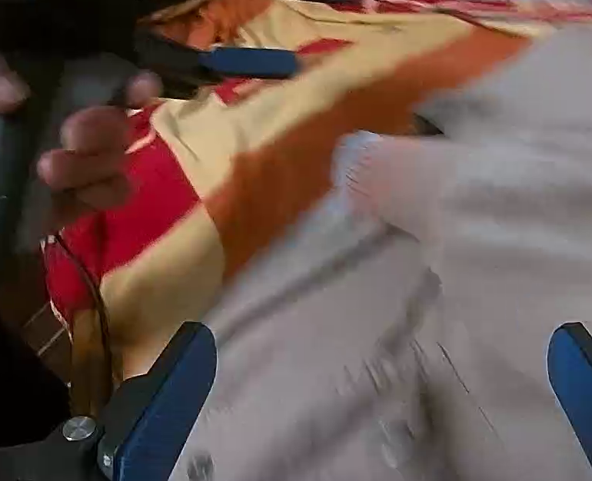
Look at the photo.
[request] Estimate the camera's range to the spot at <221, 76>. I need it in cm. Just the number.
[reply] 24.8
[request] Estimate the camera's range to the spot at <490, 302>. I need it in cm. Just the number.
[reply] 17.5
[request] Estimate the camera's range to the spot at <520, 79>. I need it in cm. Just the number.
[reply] 26.9
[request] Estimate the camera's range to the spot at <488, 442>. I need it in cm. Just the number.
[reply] 14.3
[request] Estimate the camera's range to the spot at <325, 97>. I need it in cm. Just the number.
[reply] 36.3
